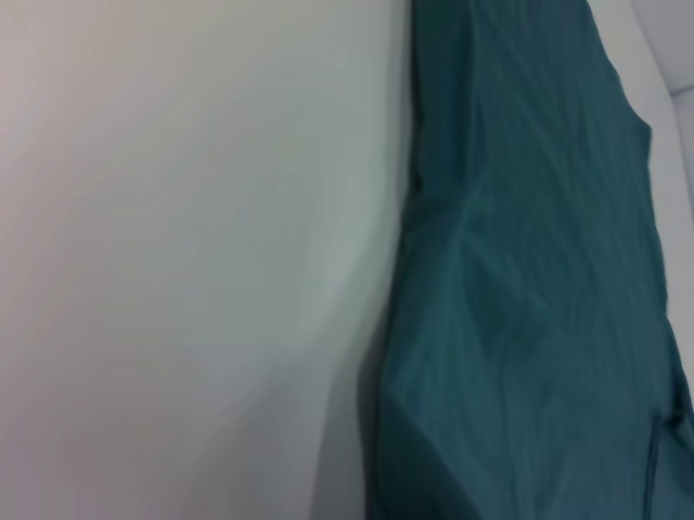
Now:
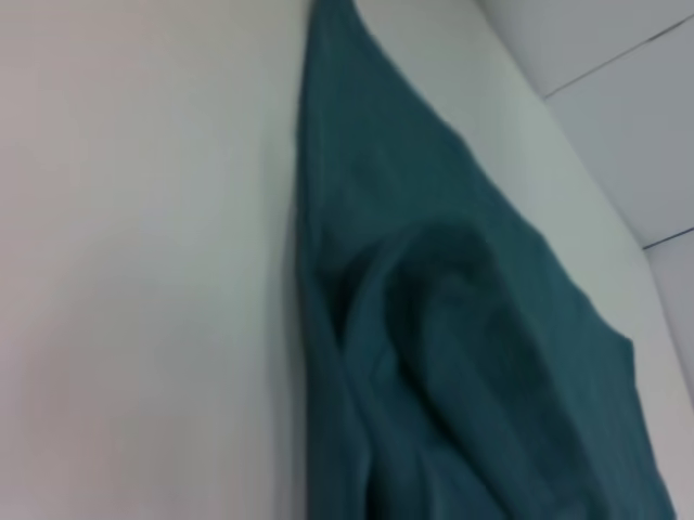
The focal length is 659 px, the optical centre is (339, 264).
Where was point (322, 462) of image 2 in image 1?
[421, 218]
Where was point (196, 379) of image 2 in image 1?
[324, 134]
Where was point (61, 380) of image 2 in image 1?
[233, 112]
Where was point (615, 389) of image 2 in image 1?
[638, 214]
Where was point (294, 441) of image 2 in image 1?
[395, 201]
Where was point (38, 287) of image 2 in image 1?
[207, 28]
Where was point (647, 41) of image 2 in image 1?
out of view
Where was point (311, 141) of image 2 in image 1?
out of view
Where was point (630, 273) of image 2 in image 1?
[657, 114]
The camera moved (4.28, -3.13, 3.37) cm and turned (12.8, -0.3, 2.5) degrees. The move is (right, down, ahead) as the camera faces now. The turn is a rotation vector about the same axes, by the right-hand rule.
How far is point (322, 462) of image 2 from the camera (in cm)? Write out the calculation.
Match in image 1: (421, 218)
Lens distortion: small
With the camera's turn undone = (421, 218) rotated by (-12.8, 0.3, -2.5) degrees = (426, 362)
Disparity in x = 426 − 322 = 104 px
Pixels from centre = 426 − 339 = 87 px
Depth = (focal length × move right − pixels from centre × move ahead) ÷ disparity = (659 × 4.28 − 87 × 3.37) ÷ 104 = (2820.52 − 293.19) ÷ 104 = 2527.33 ÷ 104 = 24.3 cm
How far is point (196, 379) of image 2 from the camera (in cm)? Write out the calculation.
Match in image 1: (324, 134)
Lens distortion: small
With the camera's turn undone = (324, 134) rotated by (-12.8, 0.3, -2.5) degrees = (325, 284)
Disparity in x = 325 − 196 = 129 px
Pixels from centre = 325 − 339 = -14 px
Depth = (focal length × move right − pixels from centre × move ahead) ÷ disparity = (659 × 4.28 − (-14) × 3.37) ÷ 129 = (2820.52 − (-47.18)) ÷ 129 = 2867.7 ÷ 129 = 22.2 cm
